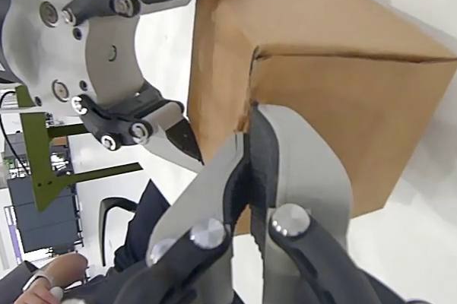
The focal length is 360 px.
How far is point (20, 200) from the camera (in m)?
3.851
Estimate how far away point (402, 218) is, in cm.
19.3
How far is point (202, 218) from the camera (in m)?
0.093
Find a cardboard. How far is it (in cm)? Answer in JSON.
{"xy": [329, 53], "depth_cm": 12.1}
